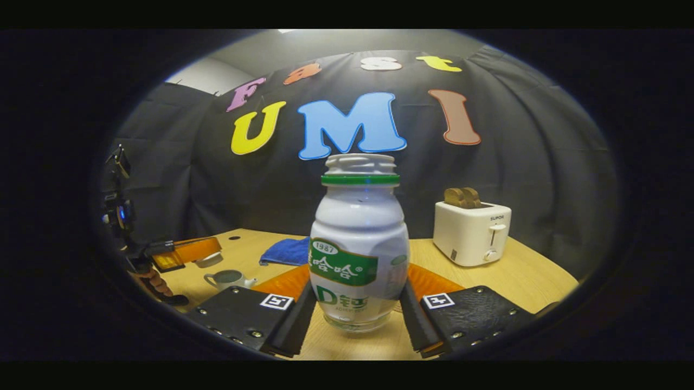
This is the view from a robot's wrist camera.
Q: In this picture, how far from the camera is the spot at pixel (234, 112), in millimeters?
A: Around 542 mm.
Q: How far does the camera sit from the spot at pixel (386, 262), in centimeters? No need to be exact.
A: Around 8 cm.
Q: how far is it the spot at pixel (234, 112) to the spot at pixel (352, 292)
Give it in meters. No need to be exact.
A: Around 1.01 m.
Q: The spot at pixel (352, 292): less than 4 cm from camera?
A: No.
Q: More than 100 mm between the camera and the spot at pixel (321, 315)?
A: Yes.
